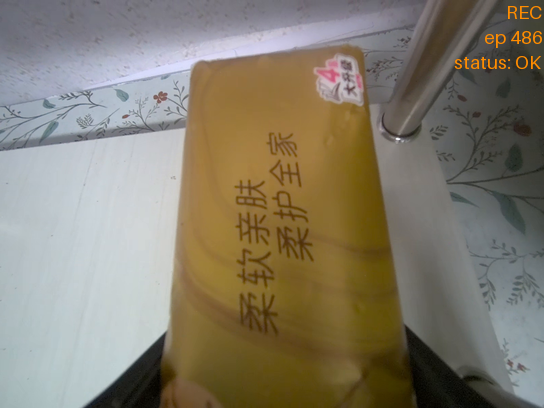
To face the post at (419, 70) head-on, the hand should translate 3 inches right and 4 inches up.
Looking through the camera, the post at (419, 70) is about 5 inches away.
